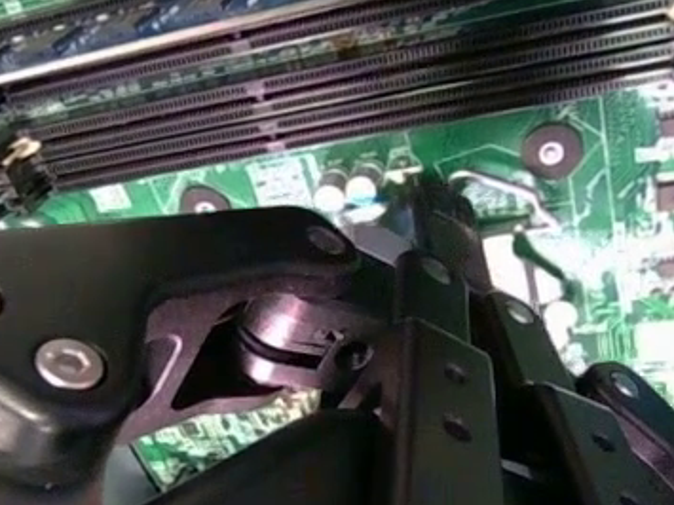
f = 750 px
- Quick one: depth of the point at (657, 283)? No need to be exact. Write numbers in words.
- six inches
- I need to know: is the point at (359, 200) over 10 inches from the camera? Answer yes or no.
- no
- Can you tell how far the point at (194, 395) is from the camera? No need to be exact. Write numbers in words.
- four inches
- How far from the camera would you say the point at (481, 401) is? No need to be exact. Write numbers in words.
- four inches
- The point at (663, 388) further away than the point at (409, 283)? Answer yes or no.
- yes
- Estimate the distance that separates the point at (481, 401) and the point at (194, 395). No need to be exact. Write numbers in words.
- two inches
